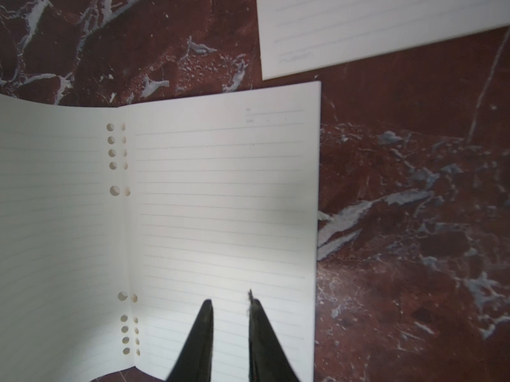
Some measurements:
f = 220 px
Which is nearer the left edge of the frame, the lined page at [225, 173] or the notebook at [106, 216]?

the notebook

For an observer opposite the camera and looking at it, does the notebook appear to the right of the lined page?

yes

